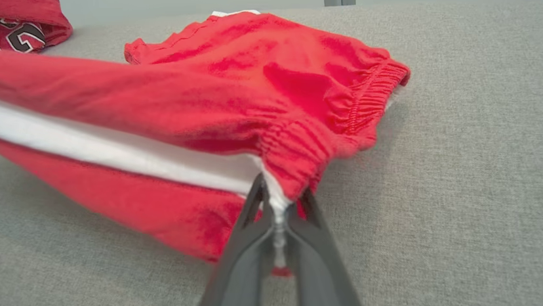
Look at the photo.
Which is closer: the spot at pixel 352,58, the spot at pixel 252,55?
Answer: the spot at pixel 352,58
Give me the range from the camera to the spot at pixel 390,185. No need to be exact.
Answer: 19 cm
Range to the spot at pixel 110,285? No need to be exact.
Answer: 18 cm
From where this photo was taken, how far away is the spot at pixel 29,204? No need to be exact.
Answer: 23 cm
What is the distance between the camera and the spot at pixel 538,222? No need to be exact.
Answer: 16 cm
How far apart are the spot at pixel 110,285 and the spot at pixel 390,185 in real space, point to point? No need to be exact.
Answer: 17 cm
